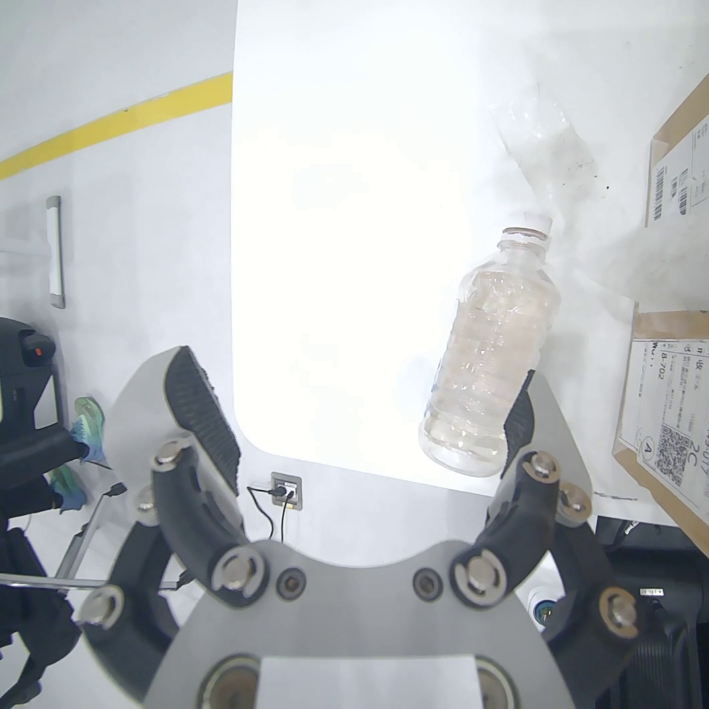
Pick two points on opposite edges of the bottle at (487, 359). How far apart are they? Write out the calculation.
Real span ≈ 17.8 cm
Edges: (450, 468), (537, 214)
Apparent span = √((537 − 450)² + (468 − 214)²) = 268 px
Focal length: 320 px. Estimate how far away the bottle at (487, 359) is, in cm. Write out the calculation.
Depth = focal length × real span ÷ apparent span = 320 × 17.8 ÷ 268 = 21.3 cm
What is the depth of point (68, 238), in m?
1.283
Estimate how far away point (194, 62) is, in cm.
101.1
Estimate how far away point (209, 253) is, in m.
1.052
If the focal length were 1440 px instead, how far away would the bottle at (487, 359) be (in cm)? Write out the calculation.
Depth = focal length × real span ÷ apparent span = 1440 × 17.8 ÷ 268 = 95.6 cm
